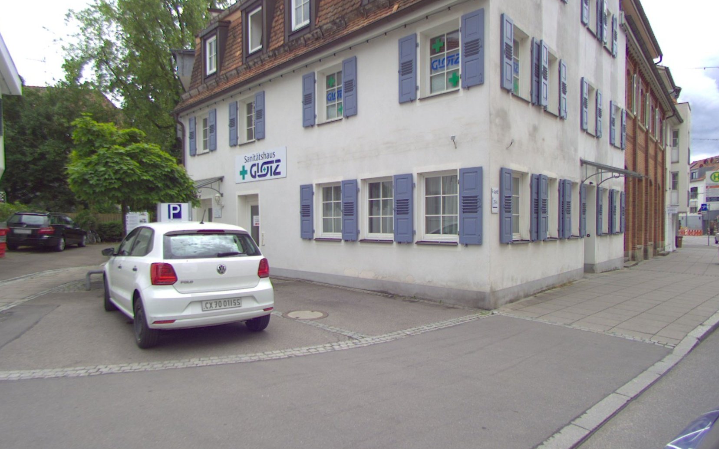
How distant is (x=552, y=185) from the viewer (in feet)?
33.8

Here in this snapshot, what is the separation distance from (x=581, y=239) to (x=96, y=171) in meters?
11.5

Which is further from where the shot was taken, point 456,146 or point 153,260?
point 456,146

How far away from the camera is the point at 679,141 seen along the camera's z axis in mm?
32281

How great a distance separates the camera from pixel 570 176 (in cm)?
1039

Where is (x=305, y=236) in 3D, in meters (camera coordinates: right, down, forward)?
(-1.37, 0.29, 10.88)

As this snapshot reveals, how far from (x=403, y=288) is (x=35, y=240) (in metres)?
14.5

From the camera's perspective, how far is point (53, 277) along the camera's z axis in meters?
10.0

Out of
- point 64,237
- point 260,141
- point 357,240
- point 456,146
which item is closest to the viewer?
point 456,146

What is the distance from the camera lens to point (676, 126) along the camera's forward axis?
3019 centimetres

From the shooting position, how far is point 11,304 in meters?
6.85

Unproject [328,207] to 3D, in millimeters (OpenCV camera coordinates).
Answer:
(-804, -418, 11046)

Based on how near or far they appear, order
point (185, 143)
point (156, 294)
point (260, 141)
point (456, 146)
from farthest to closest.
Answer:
1. point (185, 143)
2. point (260, 141)
3. point (456, 146)
4. point (156, 294)

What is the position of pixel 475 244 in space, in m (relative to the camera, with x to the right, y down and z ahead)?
(2.06, 0.34, 7.84)

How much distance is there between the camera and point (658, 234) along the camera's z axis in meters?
23.4

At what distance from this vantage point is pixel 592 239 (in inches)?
503

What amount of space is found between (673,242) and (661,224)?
7.60 metres

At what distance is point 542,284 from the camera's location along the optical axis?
9.43 metres

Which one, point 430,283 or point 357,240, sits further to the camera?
point 357,240

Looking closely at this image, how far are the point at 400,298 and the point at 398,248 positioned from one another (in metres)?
1.04

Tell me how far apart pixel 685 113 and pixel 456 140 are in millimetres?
29791

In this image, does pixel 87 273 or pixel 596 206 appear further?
pixel 596 206

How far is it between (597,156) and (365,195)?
7.17 meters
